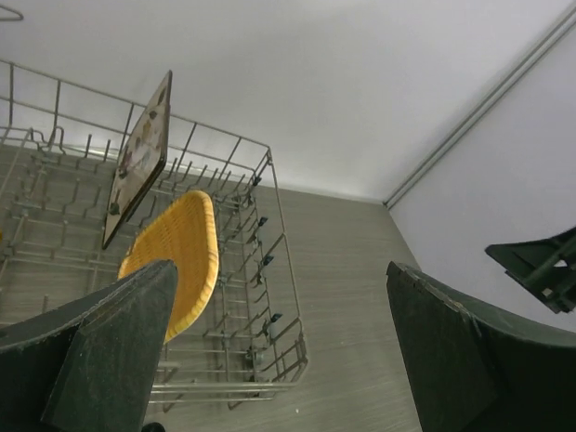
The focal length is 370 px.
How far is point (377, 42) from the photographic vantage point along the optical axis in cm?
71.3

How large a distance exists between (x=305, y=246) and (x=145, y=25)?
1.730ft

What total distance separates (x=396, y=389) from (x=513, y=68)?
791 mm

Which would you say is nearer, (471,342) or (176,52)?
(471,342)

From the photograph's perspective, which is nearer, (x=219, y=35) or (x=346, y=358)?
(x=219, y=35)

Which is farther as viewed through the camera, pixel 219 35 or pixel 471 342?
pixel 219 35

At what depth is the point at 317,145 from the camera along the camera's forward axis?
2.926 feet

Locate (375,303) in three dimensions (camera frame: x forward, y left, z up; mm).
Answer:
(827, -200, -199)

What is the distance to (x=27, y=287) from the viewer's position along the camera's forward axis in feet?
1.62

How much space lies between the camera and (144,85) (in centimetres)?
64.4

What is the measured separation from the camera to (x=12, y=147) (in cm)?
62.6

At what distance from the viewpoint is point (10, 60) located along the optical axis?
21.60 inches

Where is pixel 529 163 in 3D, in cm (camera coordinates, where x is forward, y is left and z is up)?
(84.2, -56.2, 12.3)

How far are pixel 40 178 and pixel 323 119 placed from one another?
56.8cm

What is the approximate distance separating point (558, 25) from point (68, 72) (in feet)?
3.28

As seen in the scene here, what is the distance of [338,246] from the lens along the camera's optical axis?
900 mm

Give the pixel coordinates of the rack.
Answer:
(268,237)

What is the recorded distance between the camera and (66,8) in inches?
20.46
